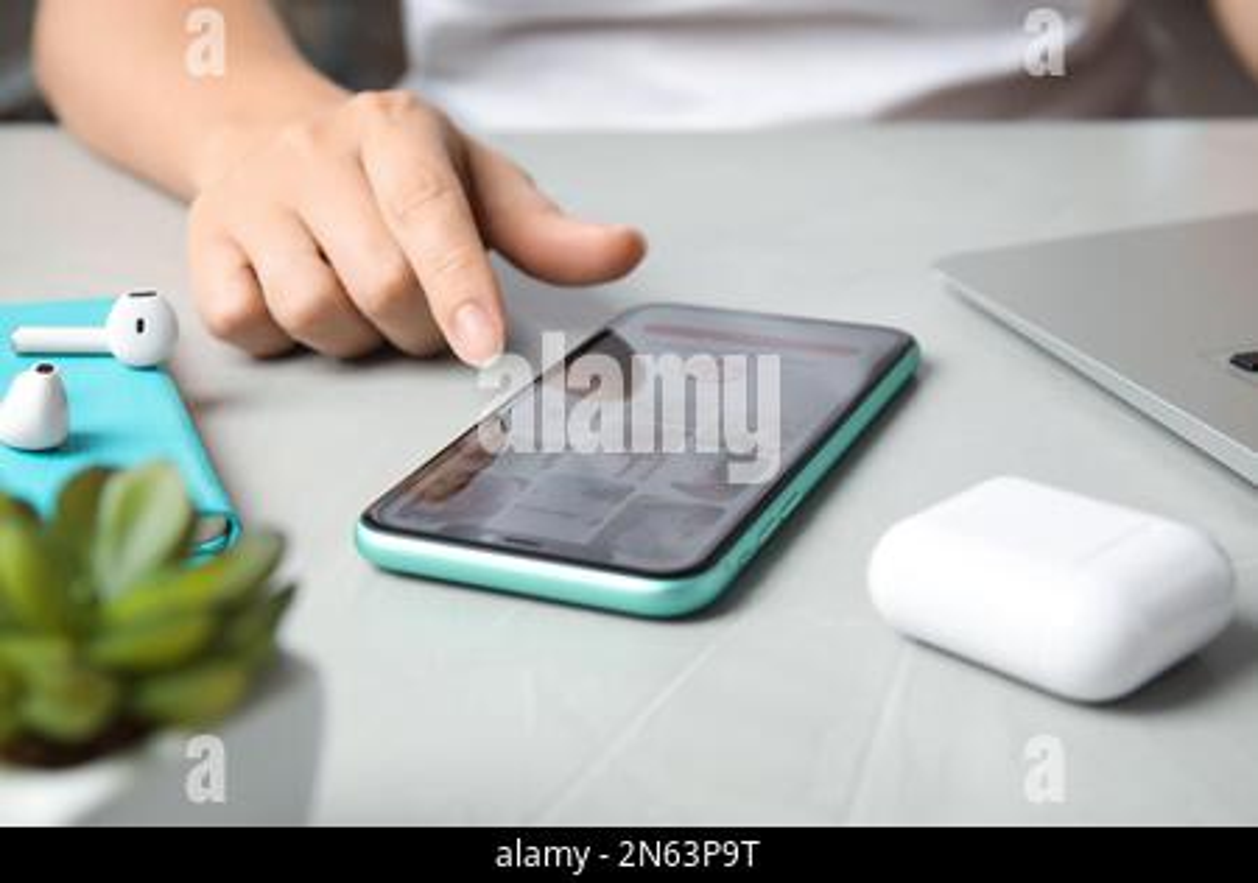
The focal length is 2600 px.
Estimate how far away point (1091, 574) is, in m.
0.441
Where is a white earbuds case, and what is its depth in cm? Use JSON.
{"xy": [1055, 588], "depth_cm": 44.0}
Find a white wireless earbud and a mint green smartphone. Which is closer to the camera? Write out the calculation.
White wireless earbud: at (116, 339), depth ≈ 57.0 cm
Mint green smartphone: at (644, 462), depth ≈ 51.5 cm
Depths: 51.5 < 57.0
Closer: mint green smartphone
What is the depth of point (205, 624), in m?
0.352
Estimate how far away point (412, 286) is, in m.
0.581
